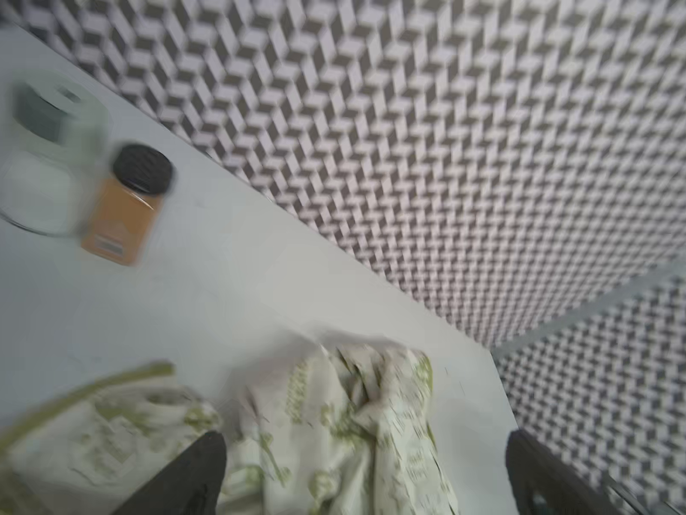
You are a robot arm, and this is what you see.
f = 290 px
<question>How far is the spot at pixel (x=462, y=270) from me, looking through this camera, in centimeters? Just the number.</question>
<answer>66</answer>
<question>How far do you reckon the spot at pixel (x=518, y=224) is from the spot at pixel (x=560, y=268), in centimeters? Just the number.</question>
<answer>18</answer>
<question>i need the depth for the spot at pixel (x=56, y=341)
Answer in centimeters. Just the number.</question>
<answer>24</answer>
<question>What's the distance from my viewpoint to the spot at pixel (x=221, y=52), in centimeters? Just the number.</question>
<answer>43</answer>
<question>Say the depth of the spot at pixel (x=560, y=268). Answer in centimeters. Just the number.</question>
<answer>65</answer>
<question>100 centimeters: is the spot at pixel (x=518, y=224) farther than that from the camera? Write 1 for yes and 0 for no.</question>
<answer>0</answer>
